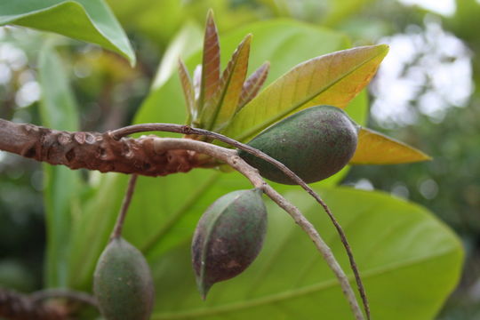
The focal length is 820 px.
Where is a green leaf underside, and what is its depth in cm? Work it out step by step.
Position in the image: (58, 175)
Edges: (49, 44), (60, 285)
Size in the image = √((60 - 49)² + (285 - 44)²) = 241 px
Real size ≈ 15.6 cm
Distance = focal length · real size / size in the image = 820 · 15.6 / 241 = 53.1 cm
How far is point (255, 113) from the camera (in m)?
0.32
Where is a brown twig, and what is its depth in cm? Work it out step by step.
Position in the image: (124, 208)
Edges: (111, 240), (135, 174)
Size in the image = √((135 - 111)² + (240 - 174)²) = 70 px
Real size ≈ 3.0 cm
Distance = focal length · real size / size in the image = 820 · 3.0 / 70 = 35.1 cm
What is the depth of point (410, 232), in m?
0.49
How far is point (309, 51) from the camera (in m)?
0.48
